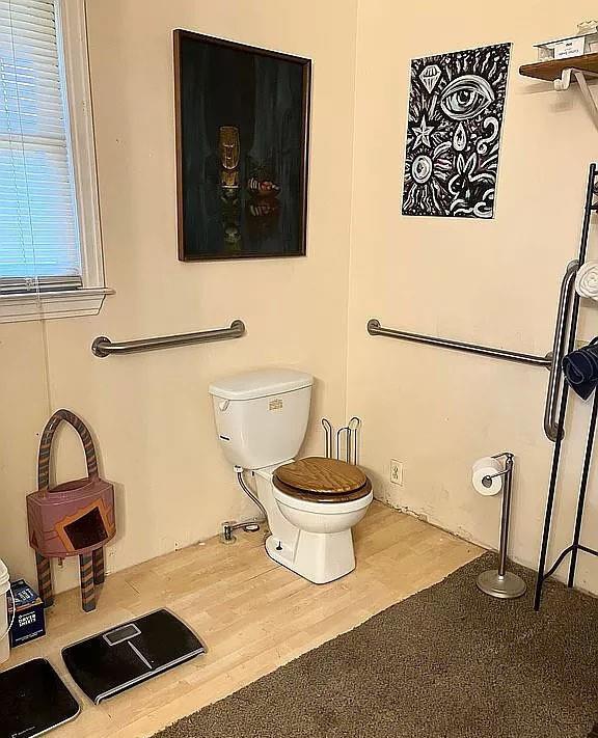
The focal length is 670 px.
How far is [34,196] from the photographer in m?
2.05

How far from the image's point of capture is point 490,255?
2502 millimetres

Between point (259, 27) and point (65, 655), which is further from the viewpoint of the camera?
point (259, 27)

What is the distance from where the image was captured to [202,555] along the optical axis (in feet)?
8.66

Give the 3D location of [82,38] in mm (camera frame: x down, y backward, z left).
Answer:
(-1011, -2051, 663)

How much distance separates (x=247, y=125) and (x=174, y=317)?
30.4 inches

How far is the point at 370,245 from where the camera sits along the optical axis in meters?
2.93

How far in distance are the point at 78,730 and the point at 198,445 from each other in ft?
3.62

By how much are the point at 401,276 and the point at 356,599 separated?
131 cm

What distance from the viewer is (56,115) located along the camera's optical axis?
2.05 m

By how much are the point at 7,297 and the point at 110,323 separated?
1.18 ft

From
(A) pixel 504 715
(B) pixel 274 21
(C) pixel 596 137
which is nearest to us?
(A) pixel 504 715

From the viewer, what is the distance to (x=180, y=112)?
231 centimetres

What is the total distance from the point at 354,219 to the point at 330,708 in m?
1.97

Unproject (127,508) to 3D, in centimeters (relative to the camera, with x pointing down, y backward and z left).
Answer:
(51, -248, 64)

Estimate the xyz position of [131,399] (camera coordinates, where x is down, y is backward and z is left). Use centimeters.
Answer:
(11, -241, 60)

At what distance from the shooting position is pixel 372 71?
279 cm

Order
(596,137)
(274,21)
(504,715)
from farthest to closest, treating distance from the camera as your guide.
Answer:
(274,21), (596,137), (504,715)

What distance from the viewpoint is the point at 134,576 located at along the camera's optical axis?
97.7 inches

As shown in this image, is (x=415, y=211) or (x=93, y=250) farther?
(x=415, y=211)

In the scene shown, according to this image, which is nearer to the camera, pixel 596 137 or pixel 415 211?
pixel 596 137

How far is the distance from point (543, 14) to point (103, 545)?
232 centimetres

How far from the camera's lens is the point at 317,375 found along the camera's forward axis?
9.93 ft
